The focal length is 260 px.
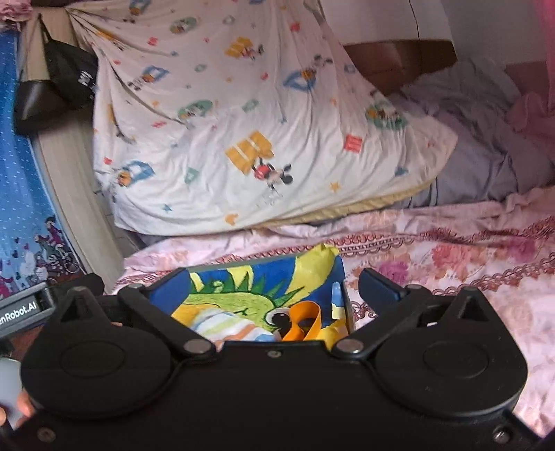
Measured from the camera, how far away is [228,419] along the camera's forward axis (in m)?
0.035

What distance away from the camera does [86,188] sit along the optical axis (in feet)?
3.309

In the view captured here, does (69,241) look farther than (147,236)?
Yes

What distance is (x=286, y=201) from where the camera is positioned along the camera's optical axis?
59.8cm

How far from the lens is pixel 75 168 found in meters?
0.941

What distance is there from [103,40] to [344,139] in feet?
3.838

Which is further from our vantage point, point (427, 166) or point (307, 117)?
point (307, 117)

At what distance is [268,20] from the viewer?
0.824 metres

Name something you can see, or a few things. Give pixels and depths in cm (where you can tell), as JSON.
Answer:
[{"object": "orange soft band", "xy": [305, 321]}, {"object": "large Mickey Mouse pillow", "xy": [250, 139], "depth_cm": 64.4}, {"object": "pink quilt", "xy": [451, 271], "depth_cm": 38.4}]

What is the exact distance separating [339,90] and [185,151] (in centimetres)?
47.9

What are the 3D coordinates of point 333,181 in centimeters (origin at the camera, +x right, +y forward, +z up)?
(12.4, 57.0, 7.0)

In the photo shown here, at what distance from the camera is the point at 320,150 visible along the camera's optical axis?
582mm

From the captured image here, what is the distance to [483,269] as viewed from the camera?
35.3 cm

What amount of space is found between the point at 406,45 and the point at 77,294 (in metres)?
1.483

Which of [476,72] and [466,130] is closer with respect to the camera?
[466,130]

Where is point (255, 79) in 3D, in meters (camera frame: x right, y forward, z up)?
(-0.079, 0.802, 0.455)

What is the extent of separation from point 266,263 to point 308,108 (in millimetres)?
413

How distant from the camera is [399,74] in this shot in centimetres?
106.1
